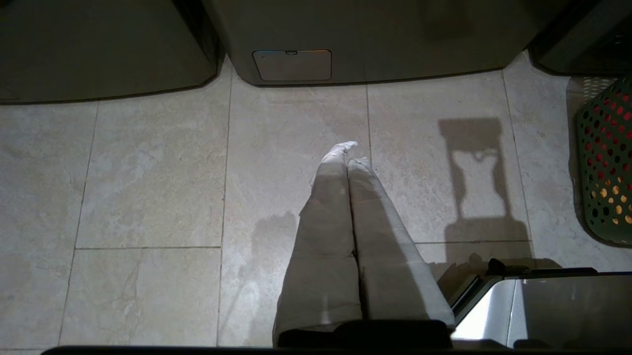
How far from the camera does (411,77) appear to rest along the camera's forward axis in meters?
0.772

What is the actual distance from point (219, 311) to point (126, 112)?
1.764 ft

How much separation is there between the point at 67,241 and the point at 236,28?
2.002 feet

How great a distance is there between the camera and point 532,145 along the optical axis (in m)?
0.743

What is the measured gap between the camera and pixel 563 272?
1.496ft

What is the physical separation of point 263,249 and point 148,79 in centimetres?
47.1

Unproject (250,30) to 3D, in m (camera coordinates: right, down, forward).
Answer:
(-0.123, -0.277, 0.598)

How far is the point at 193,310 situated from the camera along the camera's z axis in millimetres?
680

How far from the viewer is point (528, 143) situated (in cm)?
74.4

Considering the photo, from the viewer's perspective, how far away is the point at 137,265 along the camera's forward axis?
70.8 centimetres

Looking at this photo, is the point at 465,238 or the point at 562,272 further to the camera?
the point at 465,238

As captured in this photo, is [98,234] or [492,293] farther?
[98,234]

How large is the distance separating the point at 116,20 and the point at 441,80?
2.299ft

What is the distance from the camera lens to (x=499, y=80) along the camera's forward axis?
78.6 cm

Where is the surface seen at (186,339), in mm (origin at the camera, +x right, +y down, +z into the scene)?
(-272, 337, 667)

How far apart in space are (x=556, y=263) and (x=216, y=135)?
81.1 cm

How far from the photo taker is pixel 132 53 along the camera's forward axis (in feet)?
2.126

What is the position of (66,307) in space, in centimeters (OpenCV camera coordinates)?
(-54.2, 28.0, 69.1)

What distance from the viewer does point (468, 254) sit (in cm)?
68.9

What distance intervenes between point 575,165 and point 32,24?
1116mm
